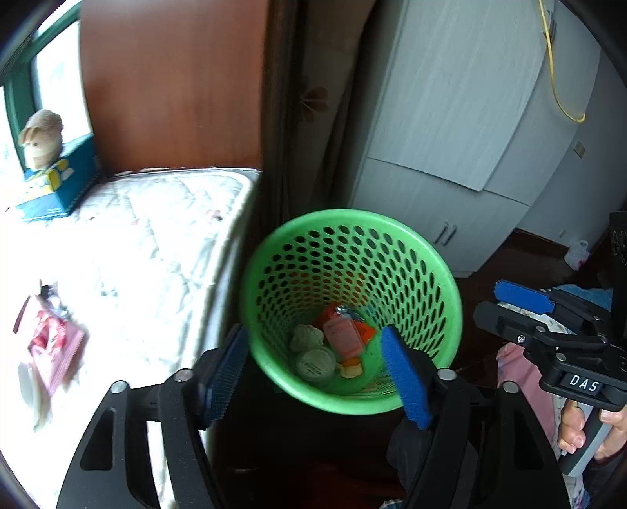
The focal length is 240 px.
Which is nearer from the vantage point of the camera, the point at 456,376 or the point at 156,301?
the point at 456,376

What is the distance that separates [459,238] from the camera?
0.75 m

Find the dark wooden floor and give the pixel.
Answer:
(521,251)

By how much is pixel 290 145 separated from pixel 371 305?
0.47 m

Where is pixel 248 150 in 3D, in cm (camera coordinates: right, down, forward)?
(-8.7, -15.6, 29.0)

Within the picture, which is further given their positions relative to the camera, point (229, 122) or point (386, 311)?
point (386, 311)

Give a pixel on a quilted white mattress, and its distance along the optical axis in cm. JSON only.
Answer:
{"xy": [157, 243], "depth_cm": 21.7}

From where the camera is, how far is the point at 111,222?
0.23 m

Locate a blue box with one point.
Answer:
[63,184]

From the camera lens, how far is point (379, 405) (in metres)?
0.19

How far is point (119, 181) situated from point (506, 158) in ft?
2.87

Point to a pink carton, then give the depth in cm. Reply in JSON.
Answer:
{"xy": [345, 337], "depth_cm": 44.4}

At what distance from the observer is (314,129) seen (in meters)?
0.55

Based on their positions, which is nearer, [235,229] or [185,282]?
[185,282]

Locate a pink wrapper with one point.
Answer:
(55, 352)

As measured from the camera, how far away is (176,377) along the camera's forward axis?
0.225ft

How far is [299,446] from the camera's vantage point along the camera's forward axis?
0.55 meters

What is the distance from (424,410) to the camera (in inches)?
2.40

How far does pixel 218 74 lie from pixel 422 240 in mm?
346

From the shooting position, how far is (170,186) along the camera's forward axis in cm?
27.3

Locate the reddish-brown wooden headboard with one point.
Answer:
[173,78]

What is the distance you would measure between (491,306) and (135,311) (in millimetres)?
278

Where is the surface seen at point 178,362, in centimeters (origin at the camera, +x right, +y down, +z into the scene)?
(-10.4, 7.4, 15.6)
